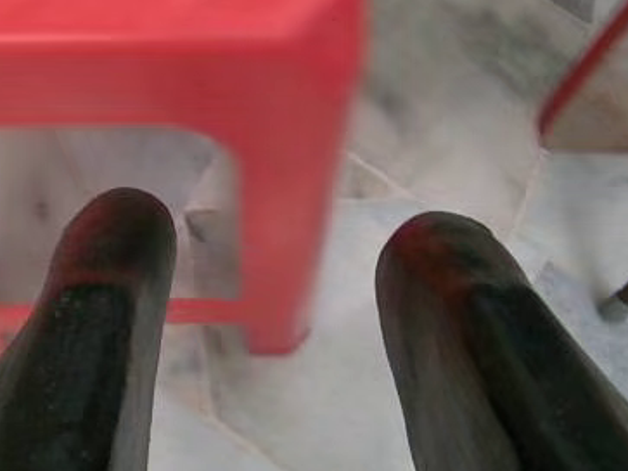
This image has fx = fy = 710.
Operator: the spot at pixel <92, 316> or the spot at pixel <438, 186> nearer to camera
Robot: The spot at pixel <92, 316> is the nearer one.
Operator: The spot at pixel <442, 139> further away than the spot at pixel <568, 348>?
Robot: Yes
Operator: Estimate the distance that separates the spot at pixel <92, 316> and the spot at pixel <568, 348>.
Robot: roughly 46 mm
Operator: Where along the depth axis is the spot at pixel <573, 234>, counting from the camera?
Robot: 803 mm, roughly.
